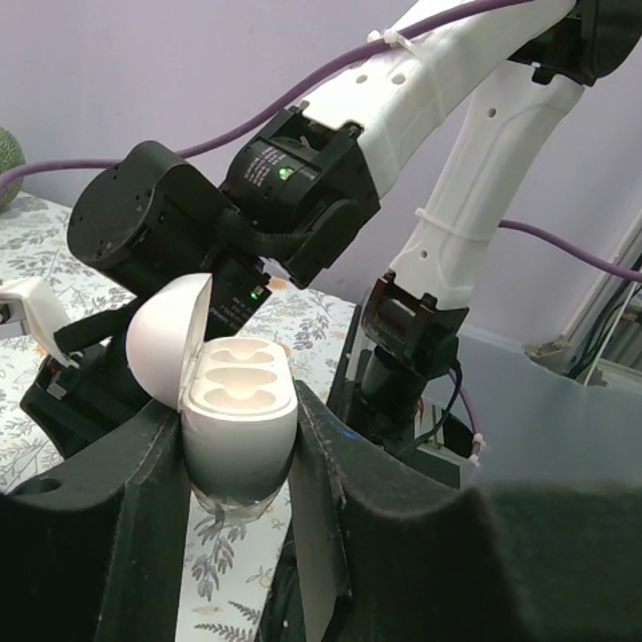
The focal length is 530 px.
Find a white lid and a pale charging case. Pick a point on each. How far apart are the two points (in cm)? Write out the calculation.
White lid: at (165, 341), depth: about 10.8 cm
Pale charging case: at (230, 384), depth: about 11.2 cm
Difference in the image plane: about 1.6 cm
Depth difference = 11.2 - 10.8 = 0.4 cm
Total distance = sqrt(difference in the image plane^2 + depth difference^2) = sqrt(1.6^2 + 0.4^2) = 1.6 cm
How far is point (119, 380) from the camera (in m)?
0.29
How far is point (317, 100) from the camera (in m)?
0.31
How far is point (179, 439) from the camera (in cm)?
10.7
